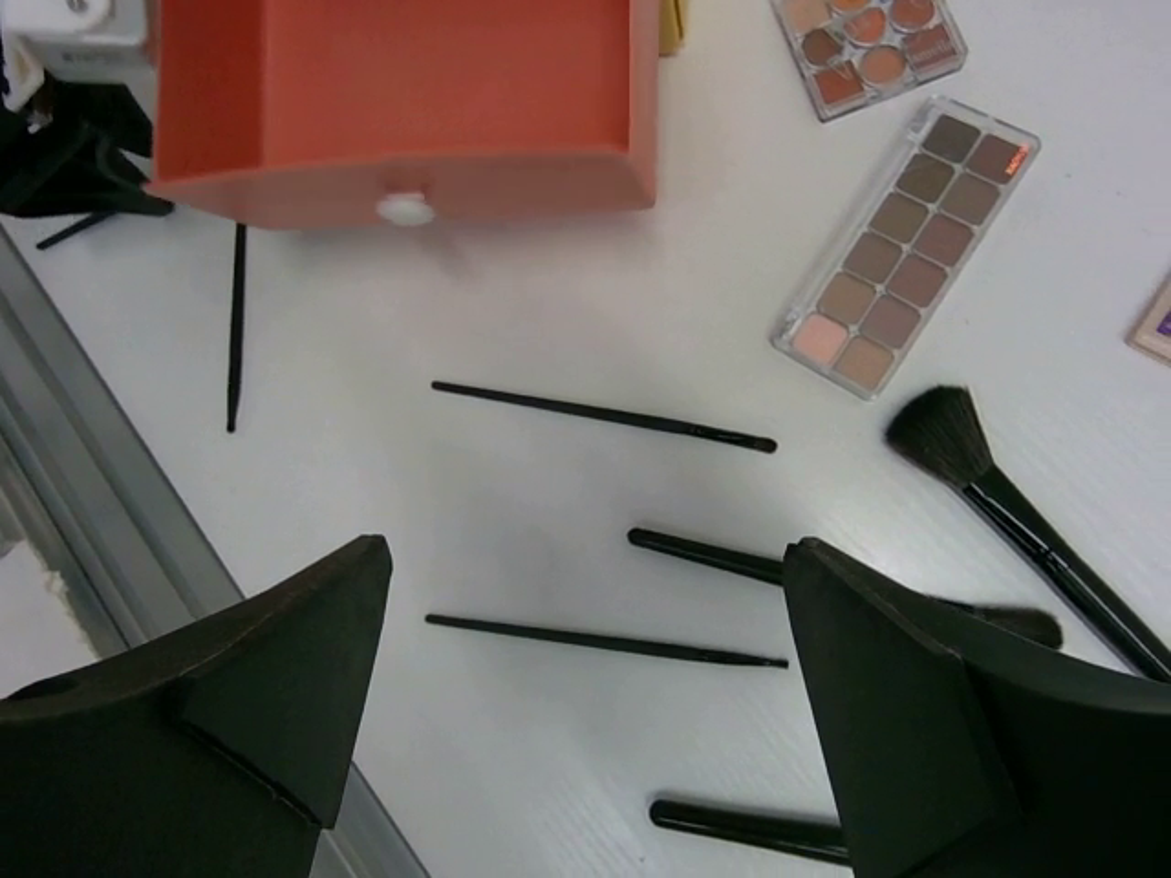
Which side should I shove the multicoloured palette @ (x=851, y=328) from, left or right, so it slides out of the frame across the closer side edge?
Left

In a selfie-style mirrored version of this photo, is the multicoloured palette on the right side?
No

